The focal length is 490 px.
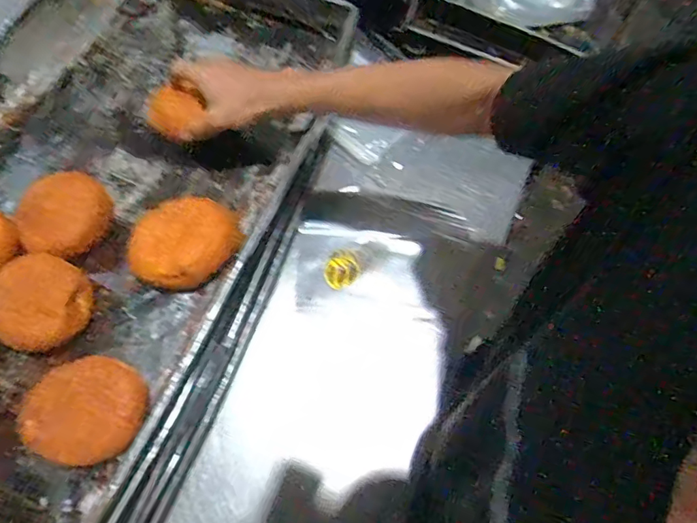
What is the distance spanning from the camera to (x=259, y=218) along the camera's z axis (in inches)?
21.68

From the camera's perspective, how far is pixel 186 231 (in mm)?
490

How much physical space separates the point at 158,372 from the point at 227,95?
281 mm

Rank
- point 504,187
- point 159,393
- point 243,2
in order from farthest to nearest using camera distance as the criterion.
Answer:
point 504,187 > point 243,2 > point 159,393

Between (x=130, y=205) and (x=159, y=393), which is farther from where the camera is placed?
(x=130, y=205)

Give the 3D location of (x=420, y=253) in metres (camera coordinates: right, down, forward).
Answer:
(0.101, -0.011, 0.690)

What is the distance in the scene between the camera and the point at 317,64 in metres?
0.660

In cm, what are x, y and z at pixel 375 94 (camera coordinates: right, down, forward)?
(2.6, -15.8, 46.7)

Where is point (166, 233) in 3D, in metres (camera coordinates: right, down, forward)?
(-0.182, -0.028, 0.493)

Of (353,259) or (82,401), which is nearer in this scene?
(82,401)

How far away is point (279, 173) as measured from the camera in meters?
0.571

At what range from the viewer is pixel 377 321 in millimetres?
683

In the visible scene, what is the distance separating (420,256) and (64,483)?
481 millimetres

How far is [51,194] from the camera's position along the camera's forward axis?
1.673ft

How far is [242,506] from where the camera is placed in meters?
0.585

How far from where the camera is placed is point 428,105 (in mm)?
463

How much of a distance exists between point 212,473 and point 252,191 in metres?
0.339

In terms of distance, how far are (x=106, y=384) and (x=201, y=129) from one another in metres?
0.259

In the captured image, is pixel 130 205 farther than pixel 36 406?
Yes

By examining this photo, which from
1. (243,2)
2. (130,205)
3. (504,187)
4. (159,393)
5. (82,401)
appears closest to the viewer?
(82,401)

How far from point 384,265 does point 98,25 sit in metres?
0.485

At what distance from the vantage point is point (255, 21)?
63.4 cm

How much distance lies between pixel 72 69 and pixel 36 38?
0.051 meters
